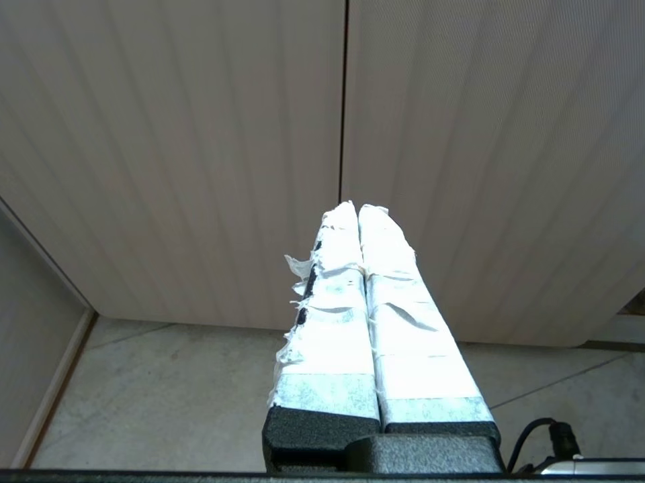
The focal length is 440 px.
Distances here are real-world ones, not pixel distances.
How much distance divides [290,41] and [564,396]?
725mm

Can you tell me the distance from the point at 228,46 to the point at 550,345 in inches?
29.37

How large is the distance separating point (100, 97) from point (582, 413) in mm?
832

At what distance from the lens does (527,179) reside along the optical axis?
45.4 cm

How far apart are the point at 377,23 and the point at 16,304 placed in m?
0.64

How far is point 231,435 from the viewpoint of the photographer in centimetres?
70.4

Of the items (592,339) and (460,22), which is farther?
(592,339)

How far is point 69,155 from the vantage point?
1.554ft

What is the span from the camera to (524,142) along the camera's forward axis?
1.369 ft

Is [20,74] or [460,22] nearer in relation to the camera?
[460,22]

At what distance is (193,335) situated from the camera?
818 millimetres

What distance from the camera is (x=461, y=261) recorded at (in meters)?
0.57

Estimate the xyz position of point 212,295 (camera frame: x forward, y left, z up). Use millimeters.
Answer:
(695, 175, -86)

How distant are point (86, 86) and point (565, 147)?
454 mm

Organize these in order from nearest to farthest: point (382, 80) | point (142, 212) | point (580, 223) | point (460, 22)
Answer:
1. point (460, 22)
2. point (382, 80)
3. point (580, 223)
4. point (142, 212)

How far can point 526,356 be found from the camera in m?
0.78

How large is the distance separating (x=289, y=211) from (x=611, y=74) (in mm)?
336

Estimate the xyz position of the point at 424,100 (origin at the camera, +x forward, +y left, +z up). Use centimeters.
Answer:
(39.0, -9.0, 12.6)

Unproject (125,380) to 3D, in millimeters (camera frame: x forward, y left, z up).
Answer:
(764, 348, -245)

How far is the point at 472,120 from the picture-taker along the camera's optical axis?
0.40m

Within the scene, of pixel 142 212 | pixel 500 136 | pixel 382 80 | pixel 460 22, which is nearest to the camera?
pixel 460 22

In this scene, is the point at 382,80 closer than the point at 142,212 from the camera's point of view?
Yes

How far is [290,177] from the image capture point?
0.48m
